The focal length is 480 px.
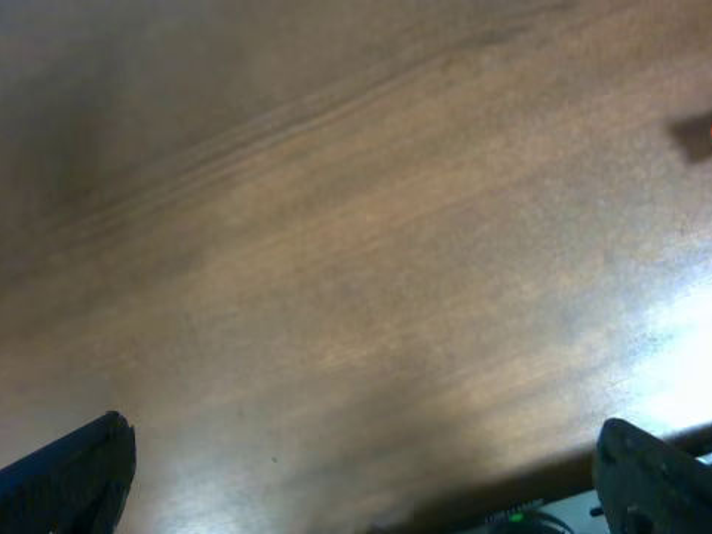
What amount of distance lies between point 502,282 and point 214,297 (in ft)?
0.763

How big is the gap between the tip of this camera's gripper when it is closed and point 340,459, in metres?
0.311

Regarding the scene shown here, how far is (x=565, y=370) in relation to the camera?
348mm

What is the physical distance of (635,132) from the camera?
1.107 feet

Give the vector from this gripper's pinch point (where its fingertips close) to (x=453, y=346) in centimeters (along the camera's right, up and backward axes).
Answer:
(7.3, -2.6, -27.0)

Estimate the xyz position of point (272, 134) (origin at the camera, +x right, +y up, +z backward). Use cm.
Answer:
(-6.8, 10.9, -39.4)

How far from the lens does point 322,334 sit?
386 mm

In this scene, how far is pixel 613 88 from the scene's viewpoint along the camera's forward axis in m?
0.340

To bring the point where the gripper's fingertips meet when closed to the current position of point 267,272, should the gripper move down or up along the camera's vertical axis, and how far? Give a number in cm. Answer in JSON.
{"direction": "up", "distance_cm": 3.0}

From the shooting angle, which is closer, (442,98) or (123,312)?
(442,98)

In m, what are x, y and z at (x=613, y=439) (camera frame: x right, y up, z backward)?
(0.048, -0.032, -0.088)

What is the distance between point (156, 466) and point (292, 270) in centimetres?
21.0

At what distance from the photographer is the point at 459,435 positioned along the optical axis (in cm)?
36.4

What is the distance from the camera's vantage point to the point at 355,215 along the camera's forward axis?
1.246 feet

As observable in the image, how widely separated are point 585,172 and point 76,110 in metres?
0.433

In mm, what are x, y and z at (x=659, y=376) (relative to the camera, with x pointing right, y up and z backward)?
(215, -77, -335)

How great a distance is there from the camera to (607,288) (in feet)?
1.122

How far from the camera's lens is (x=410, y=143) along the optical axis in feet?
1.217

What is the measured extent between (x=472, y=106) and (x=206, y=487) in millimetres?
377

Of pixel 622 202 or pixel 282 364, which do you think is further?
pixel 282 364

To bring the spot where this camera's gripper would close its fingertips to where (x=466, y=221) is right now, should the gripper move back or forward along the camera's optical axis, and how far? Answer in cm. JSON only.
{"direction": "forward", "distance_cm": 26.7}

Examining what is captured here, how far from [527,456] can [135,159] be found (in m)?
0.401

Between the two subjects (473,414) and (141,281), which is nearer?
(473,414)

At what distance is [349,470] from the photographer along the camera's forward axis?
38.1 cm

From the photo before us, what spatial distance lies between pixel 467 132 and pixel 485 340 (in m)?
0.157
